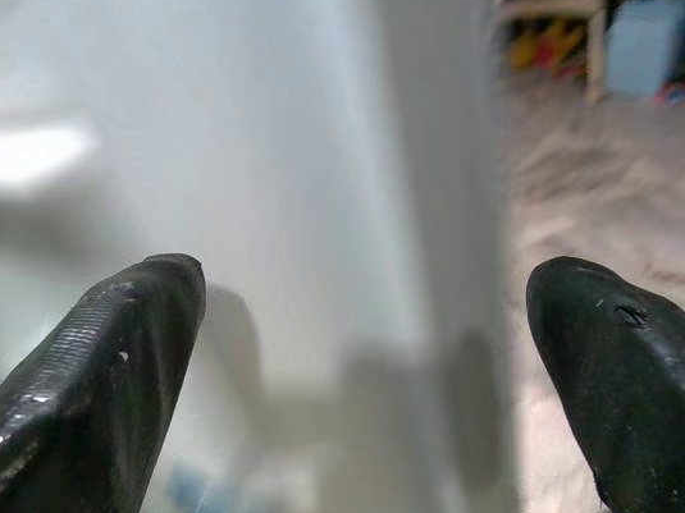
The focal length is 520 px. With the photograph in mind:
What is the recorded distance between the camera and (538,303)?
0.097 metres

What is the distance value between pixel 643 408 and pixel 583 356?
0.013 m

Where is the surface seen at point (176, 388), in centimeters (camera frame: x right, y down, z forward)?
(-2.9, 2.3, 8.9)

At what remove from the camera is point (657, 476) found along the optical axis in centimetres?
6.7

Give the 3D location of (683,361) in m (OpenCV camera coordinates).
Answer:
(0.041, 0.013, 0.064)

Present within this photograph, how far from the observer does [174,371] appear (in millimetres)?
86

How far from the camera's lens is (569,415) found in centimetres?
9.0

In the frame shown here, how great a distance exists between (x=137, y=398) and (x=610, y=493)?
2.72 inches

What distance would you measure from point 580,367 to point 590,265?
0.024 metres

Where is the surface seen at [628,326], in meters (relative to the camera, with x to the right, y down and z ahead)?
(0.038, 0.009, 0.071)

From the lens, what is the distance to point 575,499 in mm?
850

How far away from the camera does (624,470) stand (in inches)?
2.88

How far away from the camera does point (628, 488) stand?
0.239 feet

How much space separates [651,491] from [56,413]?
0.073 m

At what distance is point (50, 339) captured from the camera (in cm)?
6.4

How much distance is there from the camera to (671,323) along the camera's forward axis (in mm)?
70
